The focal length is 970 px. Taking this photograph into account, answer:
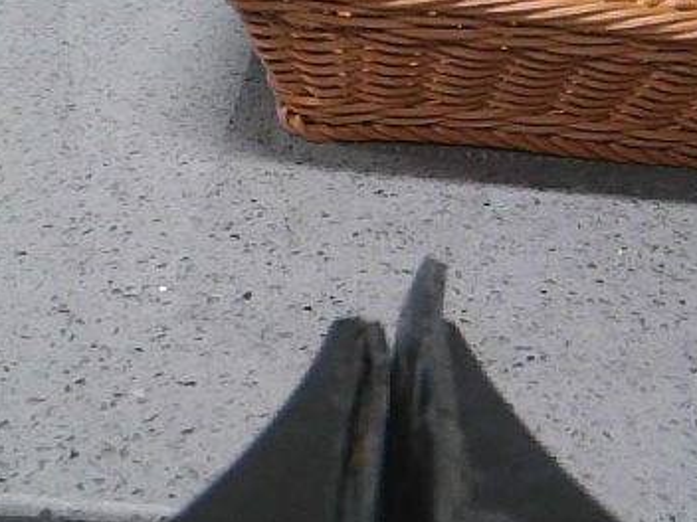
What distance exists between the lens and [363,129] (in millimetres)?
316

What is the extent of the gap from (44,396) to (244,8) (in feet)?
0.41

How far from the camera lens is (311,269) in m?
0.26

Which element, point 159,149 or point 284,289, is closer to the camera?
point 284,289

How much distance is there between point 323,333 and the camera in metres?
0.24

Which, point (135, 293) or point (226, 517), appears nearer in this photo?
point (226, 517)

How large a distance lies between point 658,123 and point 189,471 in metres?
0.19

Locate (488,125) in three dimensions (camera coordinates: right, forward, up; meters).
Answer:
(0.045, 0.312, 0.044)

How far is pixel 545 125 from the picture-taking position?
310mm

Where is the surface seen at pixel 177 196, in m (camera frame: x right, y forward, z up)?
(-0.050, 0.284, 0.019)

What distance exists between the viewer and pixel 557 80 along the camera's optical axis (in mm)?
288

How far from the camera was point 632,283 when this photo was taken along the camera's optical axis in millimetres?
267

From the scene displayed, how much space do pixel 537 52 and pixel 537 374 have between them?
0.324 ft

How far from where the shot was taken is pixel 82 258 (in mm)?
256

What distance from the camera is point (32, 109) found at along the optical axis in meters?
0.32

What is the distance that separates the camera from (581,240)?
284 millimetres

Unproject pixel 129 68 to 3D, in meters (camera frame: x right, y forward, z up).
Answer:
(-0.081, 0.359, 0.071)

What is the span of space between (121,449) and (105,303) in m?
0.05

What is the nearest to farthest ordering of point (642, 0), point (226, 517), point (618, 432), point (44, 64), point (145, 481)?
point (226, 517) < point (145, 481) < point (618, 432) < point (642, 0) < point (44, 64)

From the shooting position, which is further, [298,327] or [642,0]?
[642,0]

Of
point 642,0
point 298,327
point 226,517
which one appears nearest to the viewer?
point 226,517

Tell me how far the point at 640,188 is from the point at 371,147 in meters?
0.09

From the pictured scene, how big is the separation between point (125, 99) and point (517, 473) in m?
0.28
